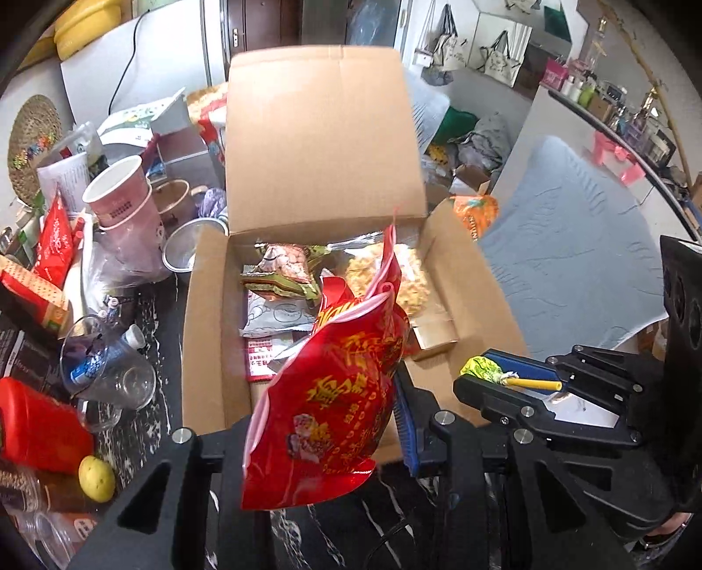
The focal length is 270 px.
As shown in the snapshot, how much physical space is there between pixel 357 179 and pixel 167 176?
1.062 feet

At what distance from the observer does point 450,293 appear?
28.3 cm

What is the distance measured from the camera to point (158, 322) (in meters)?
0.296

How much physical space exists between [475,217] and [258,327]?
1.273 metres

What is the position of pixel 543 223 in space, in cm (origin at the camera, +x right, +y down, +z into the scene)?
(39.2, -14.8, 42.9)

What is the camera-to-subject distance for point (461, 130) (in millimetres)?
1540

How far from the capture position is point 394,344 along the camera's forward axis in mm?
95

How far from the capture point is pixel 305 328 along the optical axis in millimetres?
264

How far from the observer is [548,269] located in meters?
0.437

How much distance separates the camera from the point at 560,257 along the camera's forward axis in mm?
415

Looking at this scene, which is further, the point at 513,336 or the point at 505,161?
the point at 505,161

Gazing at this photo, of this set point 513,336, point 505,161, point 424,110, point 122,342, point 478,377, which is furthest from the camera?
point 505,161

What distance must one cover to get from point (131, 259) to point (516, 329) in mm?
400

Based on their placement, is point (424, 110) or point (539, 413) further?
point (424, 110)

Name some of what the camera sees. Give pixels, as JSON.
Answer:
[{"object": "dark marbled bench", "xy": [131, 438]}, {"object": "red bottle", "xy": [40, 425]}, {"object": "lemon", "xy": [96, 478]}, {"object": "tipped clear glass", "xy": [109, 372]}]

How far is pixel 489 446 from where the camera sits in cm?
6.5

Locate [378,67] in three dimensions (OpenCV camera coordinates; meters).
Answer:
(0.037, -0.295, 0.252)

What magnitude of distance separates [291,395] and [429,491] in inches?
10.21
